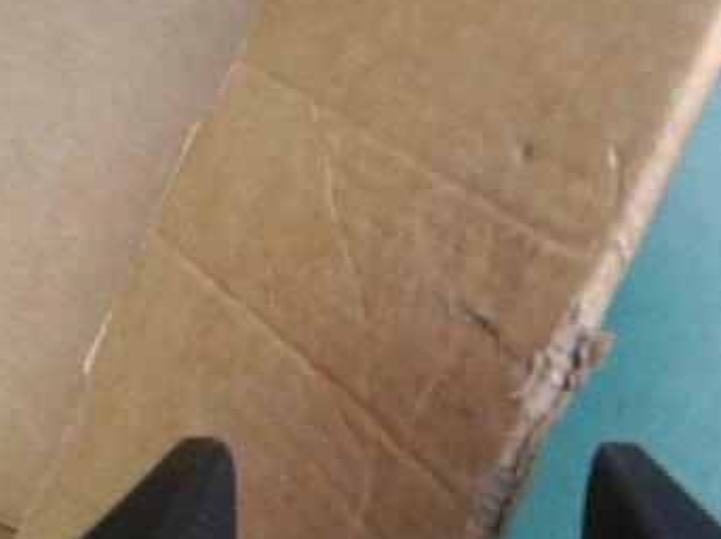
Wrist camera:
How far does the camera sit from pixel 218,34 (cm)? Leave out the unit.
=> 23.5
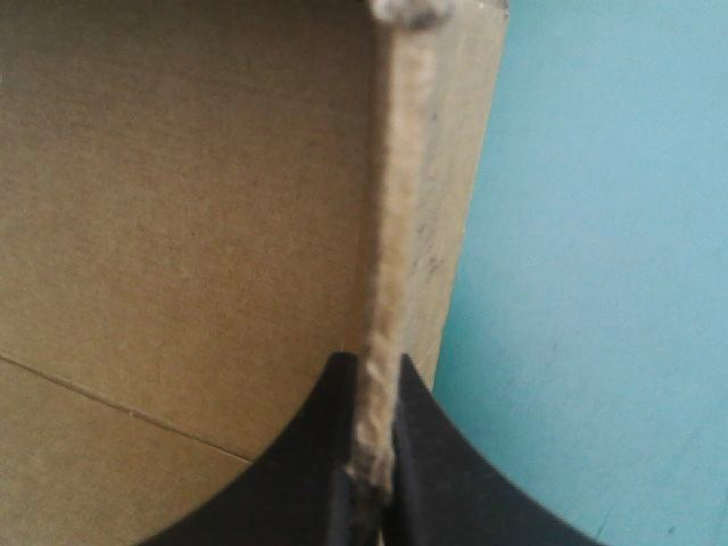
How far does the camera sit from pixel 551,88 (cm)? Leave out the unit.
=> 39.8
